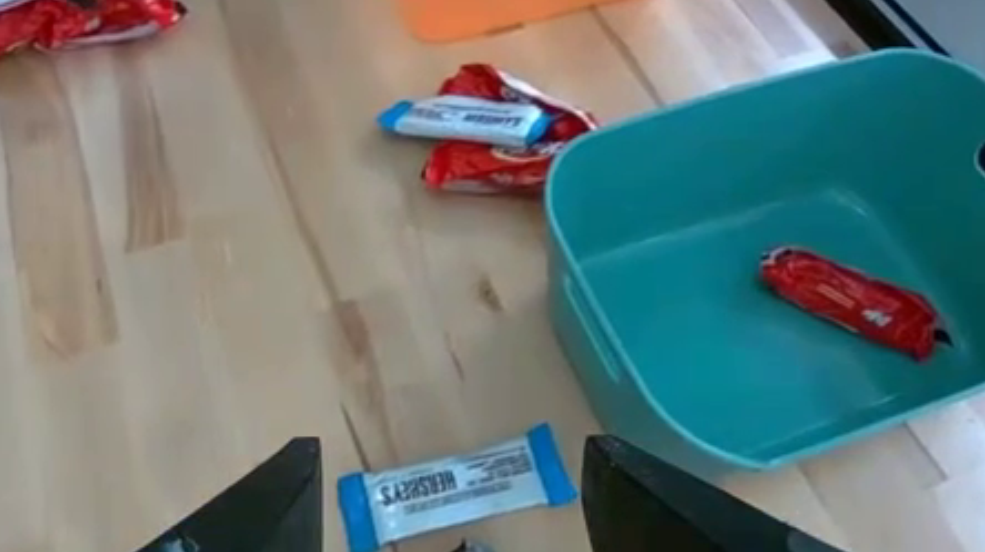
**Question:** Which way does the red candy bar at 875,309 slide in the picture if it's pulled away from the red-wrapped candy at 25,16, left or right?
(A) right
(B) left
**Answer:** (A)

**Question:** If the red candy bar slid into the red-wrapped candy at 25,16, which way would the red-wrapped candy at 25,16 get knocked from the camera's view, left or right?
(A) right
(B) left
**Answer:** (B)

**Question:** Would swinging the camera right bring the teal basket at 868,160 closer to the middle of the image?
(A) no
(B) yes
**Answer:** (B)

